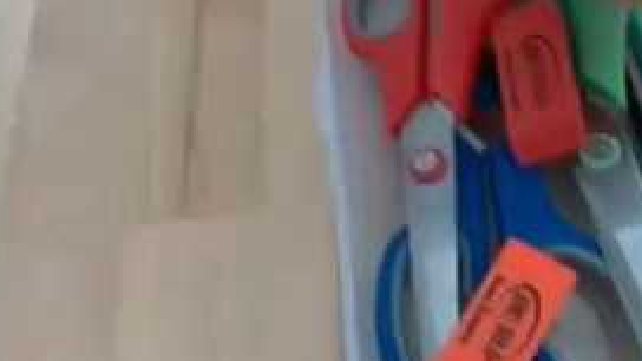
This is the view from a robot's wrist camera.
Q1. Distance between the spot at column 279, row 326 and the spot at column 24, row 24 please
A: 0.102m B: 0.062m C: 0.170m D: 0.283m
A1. C

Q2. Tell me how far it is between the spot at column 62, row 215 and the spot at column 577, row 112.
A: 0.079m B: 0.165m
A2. B

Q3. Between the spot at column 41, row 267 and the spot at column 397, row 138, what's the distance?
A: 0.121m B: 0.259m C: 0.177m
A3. A

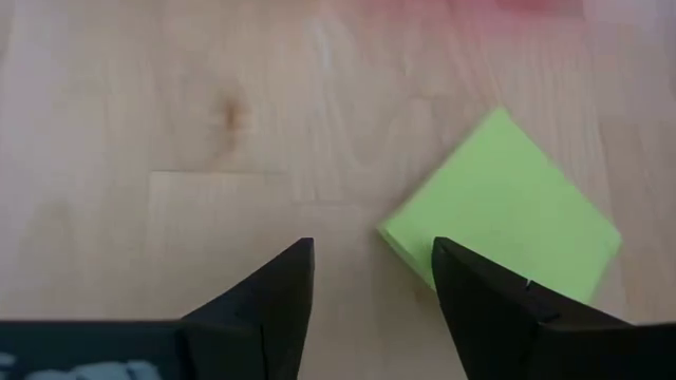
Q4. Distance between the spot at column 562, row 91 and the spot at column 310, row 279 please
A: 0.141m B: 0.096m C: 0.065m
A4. A

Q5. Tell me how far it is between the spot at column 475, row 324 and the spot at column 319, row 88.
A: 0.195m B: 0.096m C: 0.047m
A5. B

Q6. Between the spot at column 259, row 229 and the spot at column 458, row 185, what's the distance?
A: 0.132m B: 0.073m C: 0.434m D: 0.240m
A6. B

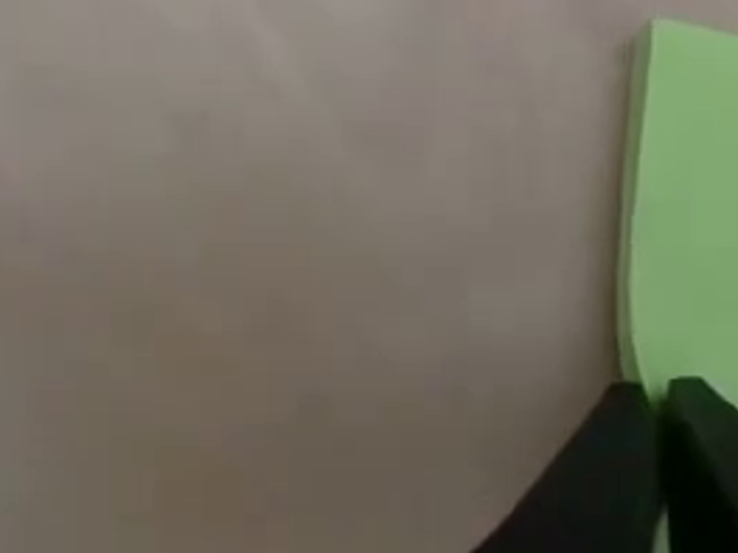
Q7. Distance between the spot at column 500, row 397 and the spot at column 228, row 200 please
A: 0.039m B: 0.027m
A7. A

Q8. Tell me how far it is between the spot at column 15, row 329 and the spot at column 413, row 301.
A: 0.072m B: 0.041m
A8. B

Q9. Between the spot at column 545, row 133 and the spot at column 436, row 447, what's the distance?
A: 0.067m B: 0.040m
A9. B

